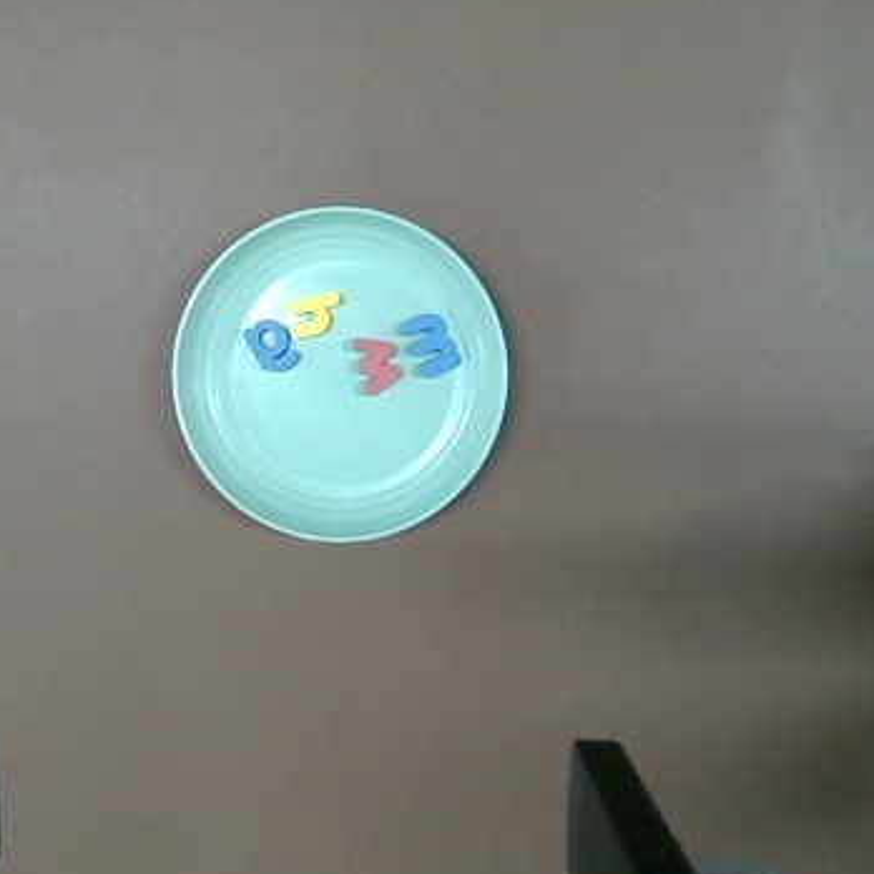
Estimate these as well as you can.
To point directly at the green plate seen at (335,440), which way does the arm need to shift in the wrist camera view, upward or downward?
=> Up.
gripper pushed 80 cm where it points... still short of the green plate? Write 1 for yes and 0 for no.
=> 0
